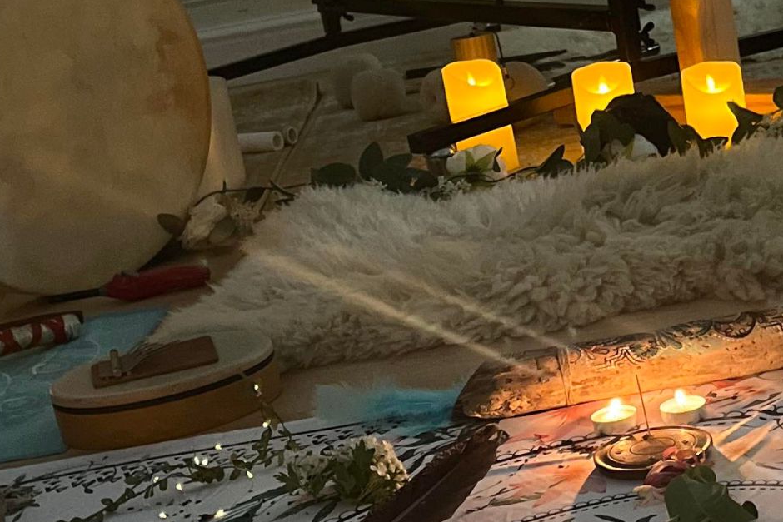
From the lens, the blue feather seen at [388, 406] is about 7 feet away.
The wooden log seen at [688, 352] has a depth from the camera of 7 feet.
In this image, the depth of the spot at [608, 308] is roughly 7 feet.
